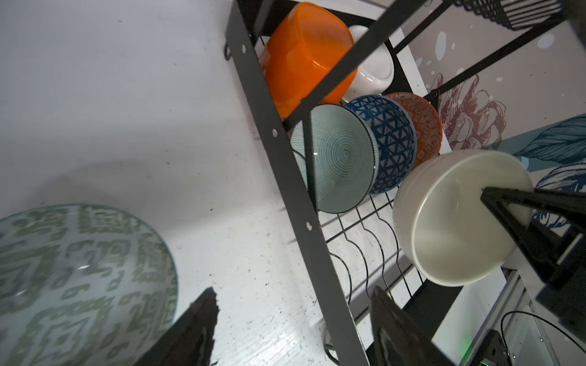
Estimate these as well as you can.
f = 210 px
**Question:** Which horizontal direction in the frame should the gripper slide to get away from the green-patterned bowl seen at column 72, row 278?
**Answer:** right

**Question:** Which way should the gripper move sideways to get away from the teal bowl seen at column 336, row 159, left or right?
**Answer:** left

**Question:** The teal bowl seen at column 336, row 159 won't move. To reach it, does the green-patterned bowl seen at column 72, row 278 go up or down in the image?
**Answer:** up

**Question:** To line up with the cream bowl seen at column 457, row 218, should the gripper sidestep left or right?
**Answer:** right

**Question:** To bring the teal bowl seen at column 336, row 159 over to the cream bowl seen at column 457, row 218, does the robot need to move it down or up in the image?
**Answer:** down

